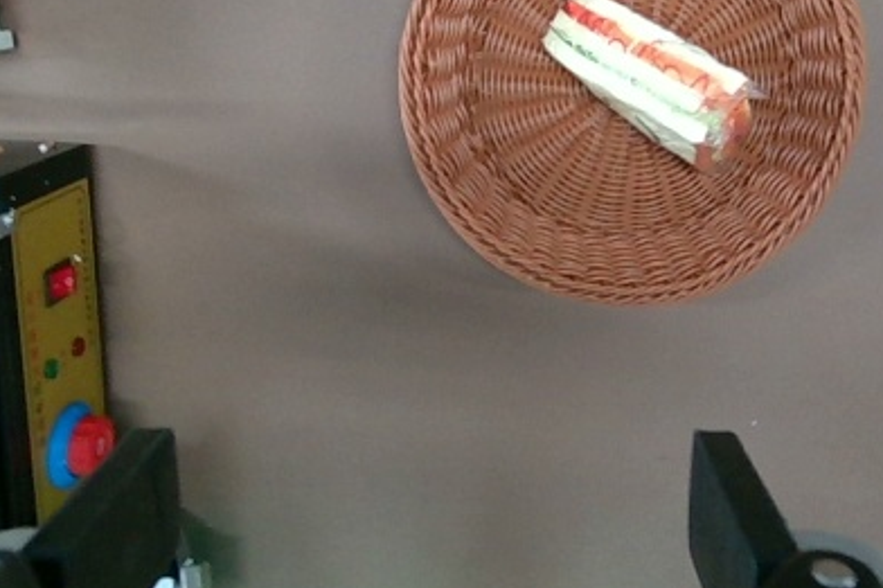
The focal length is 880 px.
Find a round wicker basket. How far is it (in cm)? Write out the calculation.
Location: (478, 154)
Edges: (399, 73), (866, 73)
Size in the image = 866 - 399 = 467 px
Actual size ~ 29.3 cm
Distance = focal length * actual size / size in the image = 880 * 29.3 / 467 = 55.2 cm
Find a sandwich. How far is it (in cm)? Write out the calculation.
Location: (647, 75)
Edges: (623, 115), (672, 35)
Size in the image = sqrt((672 - 623)**2 + (115 - 35)**2) = 94 px
Actual size ~ 5.6 cm
Distance = focal length * actual size / size in the image = 880 * 5.6 / 94 = 52.4 cm
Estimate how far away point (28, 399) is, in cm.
55.8
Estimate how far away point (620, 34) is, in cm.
53.2
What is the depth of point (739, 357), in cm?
64.9
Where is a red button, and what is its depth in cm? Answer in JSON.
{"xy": [61, 282], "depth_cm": 59.2}
